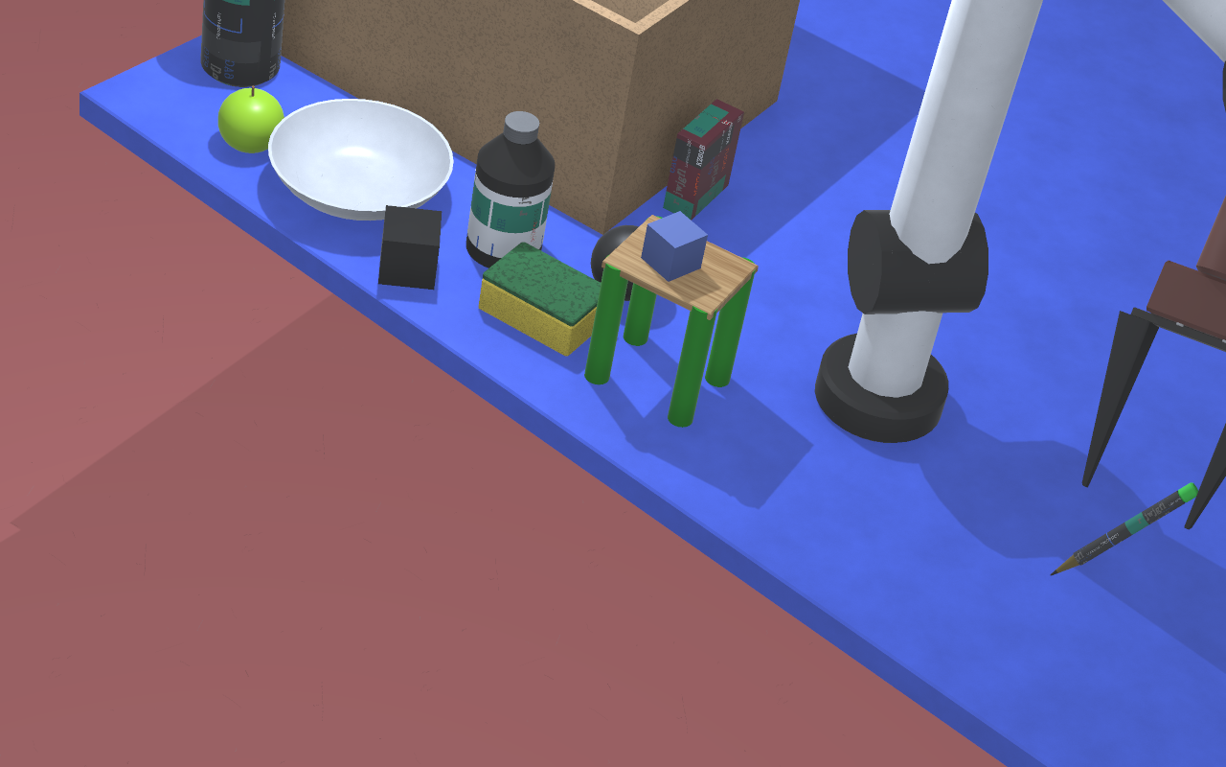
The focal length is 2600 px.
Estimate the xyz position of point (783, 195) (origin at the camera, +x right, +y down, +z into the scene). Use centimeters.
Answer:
(16.1, -17.8, 245.9)

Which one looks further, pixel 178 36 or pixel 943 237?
pixel 178 36

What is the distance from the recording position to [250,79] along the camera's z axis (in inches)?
96.53

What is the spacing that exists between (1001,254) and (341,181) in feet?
2.028

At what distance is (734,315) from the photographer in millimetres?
2186

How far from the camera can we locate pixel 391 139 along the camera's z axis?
7.894 ft

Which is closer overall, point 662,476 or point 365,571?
point 662,476

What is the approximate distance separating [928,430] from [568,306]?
32.6 centimetres

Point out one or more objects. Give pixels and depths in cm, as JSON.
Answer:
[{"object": "block", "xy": [410, 247], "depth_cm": 225.0}, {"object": "sponge", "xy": [541, 297], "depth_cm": 223.0}]

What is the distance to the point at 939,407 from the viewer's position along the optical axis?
221.4cm

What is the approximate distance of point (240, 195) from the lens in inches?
92.18

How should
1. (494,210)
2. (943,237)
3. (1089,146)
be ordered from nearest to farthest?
(943,237) < (494,210) < (1089,146)

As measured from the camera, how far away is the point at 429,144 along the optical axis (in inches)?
94.07

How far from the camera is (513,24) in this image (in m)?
2.310

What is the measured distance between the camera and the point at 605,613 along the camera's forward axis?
320.0 cm

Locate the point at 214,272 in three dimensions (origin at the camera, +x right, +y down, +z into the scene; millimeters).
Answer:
(-548, -152, 3573)

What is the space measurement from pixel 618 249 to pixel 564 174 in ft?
0.754

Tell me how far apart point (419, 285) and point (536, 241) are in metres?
0.114
